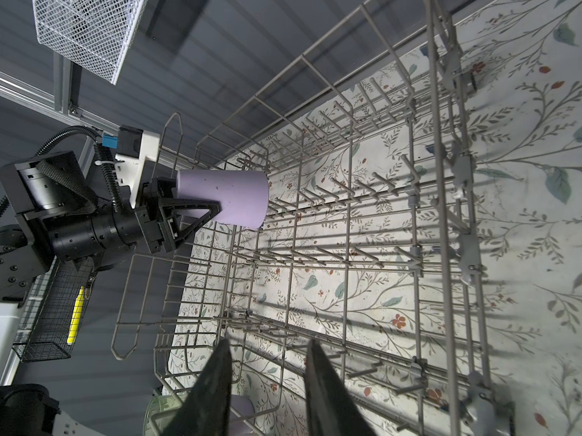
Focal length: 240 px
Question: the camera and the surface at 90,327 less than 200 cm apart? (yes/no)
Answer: yes

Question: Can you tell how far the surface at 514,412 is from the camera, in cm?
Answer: Roughly 24.1 cm.

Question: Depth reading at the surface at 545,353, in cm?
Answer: About 23.7 cm from the camera.

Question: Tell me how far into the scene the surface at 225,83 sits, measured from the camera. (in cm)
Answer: About 55.5 cm.

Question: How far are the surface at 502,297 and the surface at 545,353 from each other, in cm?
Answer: Looks like 4.7 cm.

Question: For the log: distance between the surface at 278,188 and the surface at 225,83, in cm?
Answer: Somewhere around 26.2 cm.

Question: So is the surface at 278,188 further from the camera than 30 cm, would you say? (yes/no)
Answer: yes

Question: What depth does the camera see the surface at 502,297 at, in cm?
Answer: I'd say 26.4 cm.

